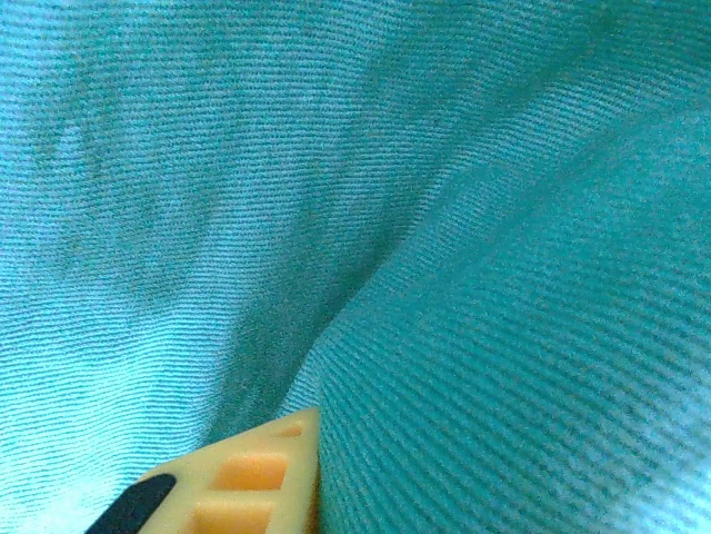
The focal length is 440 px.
The camera depth at the green cloth @ (444, 223) is eleven centimetres.
Looking through the camera, the spot at (124, 149) is about nine centimetres away.
The estimated distance from the green cloth @ (444, 223) to the spot at (124, 149) is seven centimetres.
The estimated depth of the spot at (247, 463) from the camera is seven centimetres.
From the viewpoint of this photo, the spot at (538, 86) is eleven centimetres away.
Measured from the camera, the spot at (464, 57) is eleven centimetres away.
As the crow flies, the spot at (271, 414) to the spot at (464, 57) is eleven centimetres.
